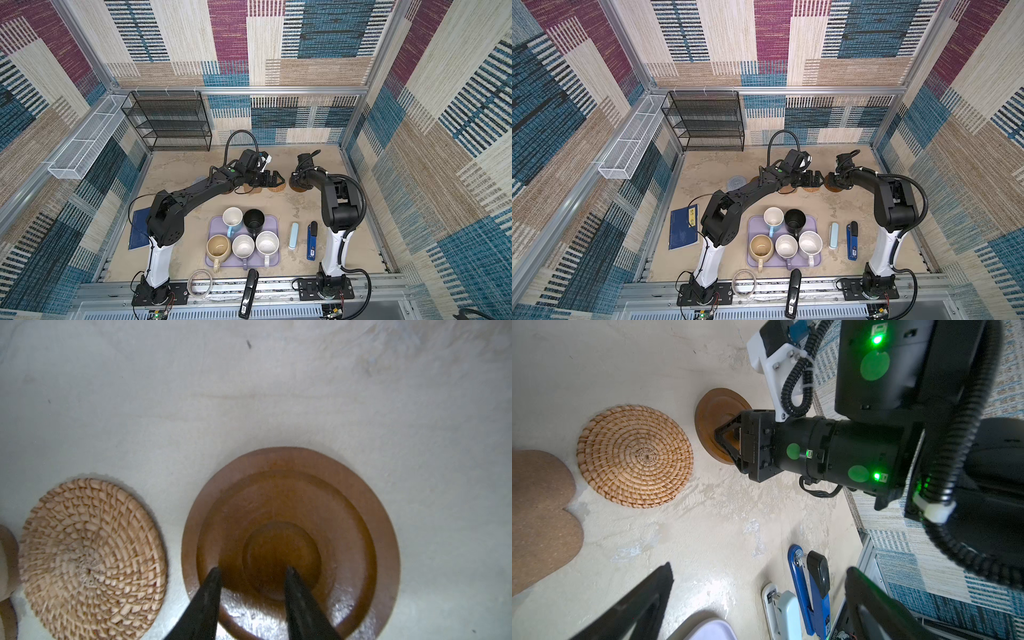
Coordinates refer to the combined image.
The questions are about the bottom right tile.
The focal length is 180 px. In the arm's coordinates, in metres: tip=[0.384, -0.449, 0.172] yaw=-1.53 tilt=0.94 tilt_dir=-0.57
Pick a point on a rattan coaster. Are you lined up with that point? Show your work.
Rattan coaster: at (635, 455)
Going straight down, the gripper lands at: (674, 550)
Error right in the image ≈ -0.052 m
Error up in the image ≈ 0.094 m
Image right, in the arm's axes = (cos(yaw), sin(yaw)) = (cos(-1.53), sin(-1.53)) = (0.041, -0.999)
Image up, in the arm's axes = (-sin(yaw), cos(yaw)) = (0.999, 0.041)
Move = error right · image right + error up · image up = -0.052 · (0.041, -0.999) + 0.094 · (0.999, 0.041) = (0.092, 0.056) m
New position = tip + move = (0.384, -0.449) + (0.092, 0.056) = (0.476, -0.393) m
Distance to move = √(0.092² + 0.056²) = 0.108 m
Lined up (within 0.02 m)? 0.108 ≥ 0.02, so no
